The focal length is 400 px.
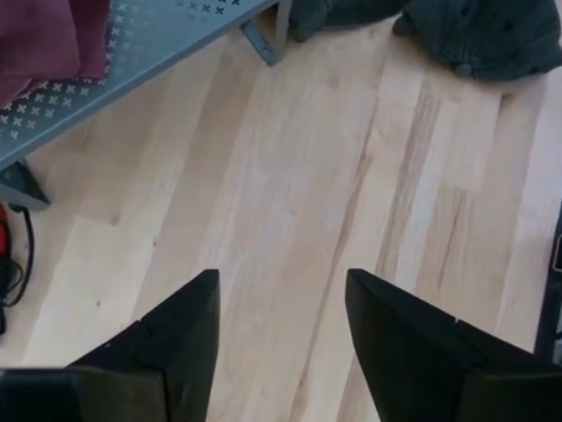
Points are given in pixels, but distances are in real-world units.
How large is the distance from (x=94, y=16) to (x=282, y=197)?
252 millimetres

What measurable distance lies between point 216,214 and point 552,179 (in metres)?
0.39

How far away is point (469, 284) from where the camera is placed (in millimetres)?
459

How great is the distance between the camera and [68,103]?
12.03 inches

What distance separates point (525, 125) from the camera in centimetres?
50.0

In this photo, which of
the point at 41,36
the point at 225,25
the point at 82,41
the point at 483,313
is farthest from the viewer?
the point at 483,313

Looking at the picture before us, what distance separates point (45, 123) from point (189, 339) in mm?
304

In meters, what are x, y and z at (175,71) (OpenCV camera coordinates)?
(-0.125, -0.165, 0.464)

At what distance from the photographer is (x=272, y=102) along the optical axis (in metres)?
0.47

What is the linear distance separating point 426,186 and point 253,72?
239 mm

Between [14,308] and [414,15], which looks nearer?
[14,308]

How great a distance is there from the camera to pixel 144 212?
1.414ft

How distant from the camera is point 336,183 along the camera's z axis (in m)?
0.46

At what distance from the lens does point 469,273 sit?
461 millimetres

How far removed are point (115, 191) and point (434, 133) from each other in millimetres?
372

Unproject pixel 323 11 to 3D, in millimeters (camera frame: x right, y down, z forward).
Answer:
(45, -219, 447)

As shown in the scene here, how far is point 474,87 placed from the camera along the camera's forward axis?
19.77 inches

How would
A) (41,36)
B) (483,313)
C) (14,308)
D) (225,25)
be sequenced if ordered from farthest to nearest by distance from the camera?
(483,313) > (14,308) > (225,25) > (41,36)

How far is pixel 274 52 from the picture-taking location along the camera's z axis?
45.2cm

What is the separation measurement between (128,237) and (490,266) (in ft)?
1.32

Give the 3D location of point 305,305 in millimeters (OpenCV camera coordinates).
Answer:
(25, 102, 435)

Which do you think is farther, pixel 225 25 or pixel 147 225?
pixel 147 225
